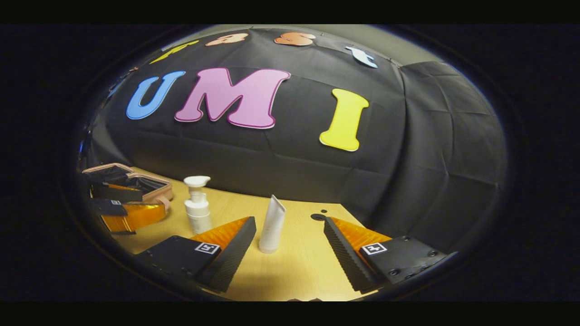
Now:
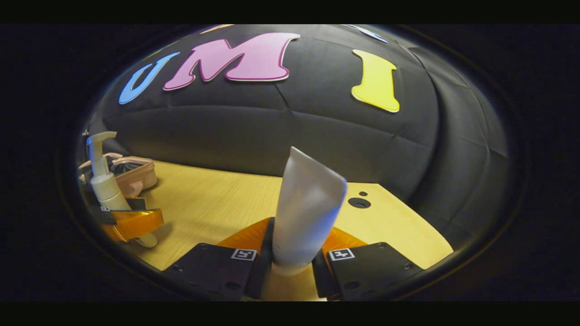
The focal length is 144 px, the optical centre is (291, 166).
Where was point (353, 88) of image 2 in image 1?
[321, 135]
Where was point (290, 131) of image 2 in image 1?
[272, 166]
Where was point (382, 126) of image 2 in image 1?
[341, 162]
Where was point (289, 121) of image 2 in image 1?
[272, 159]
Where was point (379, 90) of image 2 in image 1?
[344, 133]
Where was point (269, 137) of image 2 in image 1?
[257, 170]
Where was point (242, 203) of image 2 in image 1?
[238, 215]
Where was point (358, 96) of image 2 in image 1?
[324, 141]
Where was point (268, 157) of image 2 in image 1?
[256, 184]
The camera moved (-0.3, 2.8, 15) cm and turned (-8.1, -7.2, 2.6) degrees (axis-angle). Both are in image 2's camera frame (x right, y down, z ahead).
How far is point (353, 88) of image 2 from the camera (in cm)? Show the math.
Same point in image 1: (321, 135)
Lens distortion: too large to triangulate
Depth by eye ≈ 27.8 cm
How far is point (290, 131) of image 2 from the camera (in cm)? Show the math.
Same point in image 1: (272, 166)
Lens distortion: too large to triangulate
Depth by eye ≈ 32.9 cm
